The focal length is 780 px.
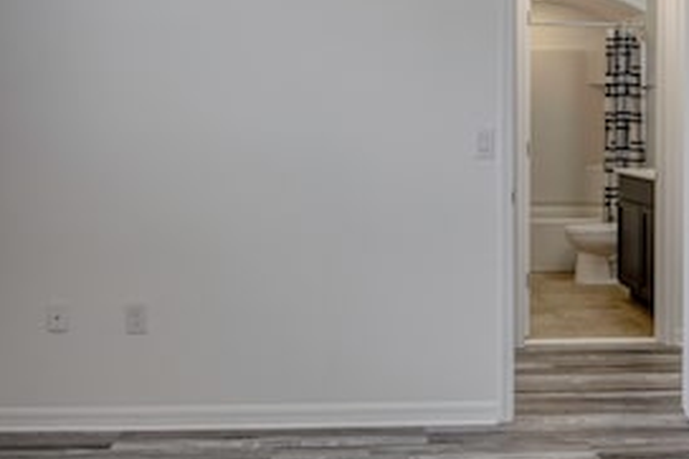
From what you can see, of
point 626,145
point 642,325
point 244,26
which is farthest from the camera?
point 626,145

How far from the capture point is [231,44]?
3.14m

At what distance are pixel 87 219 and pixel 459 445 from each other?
5.66ft

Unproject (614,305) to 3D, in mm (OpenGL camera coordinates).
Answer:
(1814, -494, -5277)

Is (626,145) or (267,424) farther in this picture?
(626,145)

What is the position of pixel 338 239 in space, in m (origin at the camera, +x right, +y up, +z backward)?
(-0.02, -0.03, -3.26)

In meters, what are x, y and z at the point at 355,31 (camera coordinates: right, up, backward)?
(0.05, 0.81, -3.13)

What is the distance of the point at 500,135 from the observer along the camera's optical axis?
3188 mm

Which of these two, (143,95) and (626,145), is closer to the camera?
(143,95)

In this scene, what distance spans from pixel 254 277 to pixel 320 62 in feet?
3.02

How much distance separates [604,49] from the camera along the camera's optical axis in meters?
6.75

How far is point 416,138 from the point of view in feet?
10.5

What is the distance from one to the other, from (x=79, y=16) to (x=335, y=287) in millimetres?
1511

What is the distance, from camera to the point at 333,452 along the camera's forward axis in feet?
10.2

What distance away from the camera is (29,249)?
3.26 m

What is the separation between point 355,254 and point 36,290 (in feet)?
4.25

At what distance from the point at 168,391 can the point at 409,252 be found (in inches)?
44.5

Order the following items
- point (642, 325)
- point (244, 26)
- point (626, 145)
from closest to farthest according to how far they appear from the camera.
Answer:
point (244, 26), point (642, 325), point (626, 145)

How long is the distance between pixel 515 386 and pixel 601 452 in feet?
2.46

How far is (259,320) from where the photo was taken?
130 inches

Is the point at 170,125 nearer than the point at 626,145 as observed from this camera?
Yes

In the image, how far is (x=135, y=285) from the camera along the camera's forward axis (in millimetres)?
3282

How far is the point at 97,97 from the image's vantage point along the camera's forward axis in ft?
10.4
